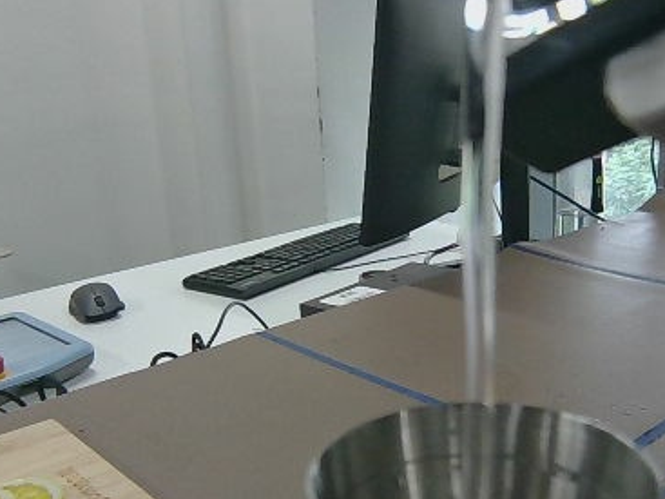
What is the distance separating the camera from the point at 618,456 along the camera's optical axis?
193mm

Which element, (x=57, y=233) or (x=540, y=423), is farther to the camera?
(x=57, y=233)

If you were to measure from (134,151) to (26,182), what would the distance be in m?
0.364

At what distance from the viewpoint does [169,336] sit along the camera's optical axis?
1156 mm

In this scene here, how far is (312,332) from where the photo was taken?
83.3 centimetres

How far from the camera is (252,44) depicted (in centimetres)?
255.7

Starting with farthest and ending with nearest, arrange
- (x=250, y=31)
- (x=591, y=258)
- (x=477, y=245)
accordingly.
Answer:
(x=250, y=31)
(x=591, y=258)
(x=477, y=245)

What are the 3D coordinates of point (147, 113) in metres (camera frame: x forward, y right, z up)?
(2.864, -0.600, 0.442)

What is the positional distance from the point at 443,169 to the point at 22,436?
698 millimetres

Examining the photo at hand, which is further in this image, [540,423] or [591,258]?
[591,258]

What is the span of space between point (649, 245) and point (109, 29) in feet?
6.935

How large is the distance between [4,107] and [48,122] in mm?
131

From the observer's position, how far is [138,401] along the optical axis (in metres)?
0.695

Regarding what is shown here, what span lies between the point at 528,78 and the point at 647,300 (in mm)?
807

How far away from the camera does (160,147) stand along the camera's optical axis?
9.566ft

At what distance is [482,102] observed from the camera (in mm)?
128

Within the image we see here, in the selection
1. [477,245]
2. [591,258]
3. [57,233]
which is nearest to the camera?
[477,245]

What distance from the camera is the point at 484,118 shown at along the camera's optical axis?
0.423 feet

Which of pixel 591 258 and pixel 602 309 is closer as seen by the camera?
pixel 602 309

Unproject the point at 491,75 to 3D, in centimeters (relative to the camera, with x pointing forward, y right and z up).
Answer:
(12.1, 2.3, 2.5)

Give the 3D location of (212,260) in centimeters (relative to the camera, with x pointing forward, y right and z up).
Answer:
(152.2, -21.0, -2.0)

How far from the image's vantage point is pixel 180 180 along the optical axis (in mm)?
2911
